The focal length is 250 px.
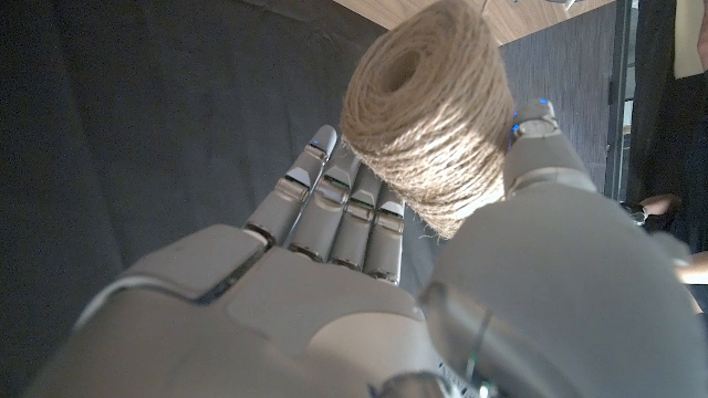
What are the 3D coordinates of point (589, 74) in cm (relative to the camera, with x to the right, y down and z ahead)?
(153.8, -82.0, 163.7)

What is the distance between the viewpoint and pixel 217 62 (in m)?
0.42

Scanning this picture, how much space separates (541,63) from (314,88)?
5.135 feet

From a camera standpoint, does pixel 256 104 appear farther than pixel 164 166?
Yes

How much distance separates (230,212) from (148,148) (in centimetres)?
14.5

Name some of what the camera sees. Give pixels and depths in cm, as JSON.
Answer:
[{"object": "cylinder", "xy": [433, 108], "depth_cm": 8.2}]

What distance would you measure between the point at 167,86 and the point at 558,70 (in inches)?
77.90

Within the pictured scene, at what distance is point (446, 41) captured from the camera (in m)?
0.08

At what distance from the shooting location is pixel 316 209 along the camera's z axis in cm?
10.9

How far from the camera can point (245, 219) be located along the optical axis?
460mm

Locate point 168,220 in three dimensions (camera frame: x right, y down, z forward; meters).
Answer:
(-0.303, 0.019, 0.393)

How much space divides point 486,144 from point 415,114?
1.18 inches

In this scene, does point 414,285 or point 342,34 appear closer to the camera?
point 342,34

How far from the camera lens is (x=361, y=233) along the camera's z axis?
0.11 meters

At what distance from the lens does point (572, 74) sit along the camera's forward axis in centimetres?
156.3

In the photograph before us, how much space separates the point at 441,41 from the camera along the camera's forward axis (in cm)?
8.2

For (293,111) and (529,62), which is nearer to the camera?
(293,111)

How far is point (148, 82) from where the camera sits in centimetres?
36.7
